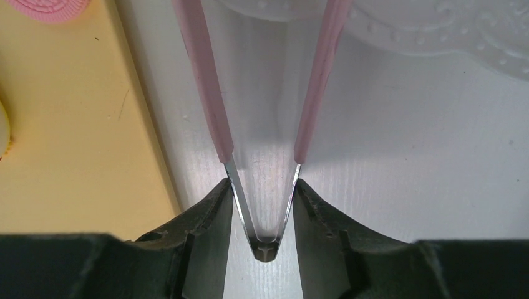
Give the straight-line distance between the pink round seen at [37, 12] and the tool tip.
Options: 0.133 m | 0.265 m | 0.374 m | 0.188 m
0.133 m
